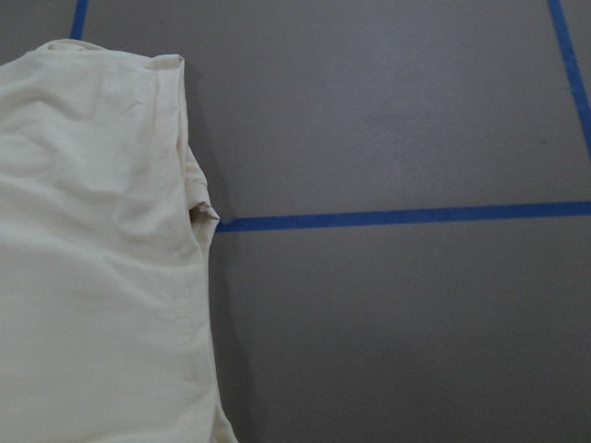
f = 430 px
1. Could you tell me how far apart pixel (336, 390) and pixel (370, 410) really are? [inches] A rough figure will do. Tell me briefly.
I'd say 1 inch.
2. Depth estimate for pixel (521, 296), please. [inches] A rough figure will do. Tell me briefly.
Approximately 11 inches.
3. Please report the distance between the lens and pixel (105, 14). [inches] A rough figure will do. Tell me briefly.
Pixel (105, 14) sits about 15 inches away.
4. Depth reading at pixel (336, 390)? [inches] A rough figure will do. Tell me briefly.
Somewhere near 10 inches.
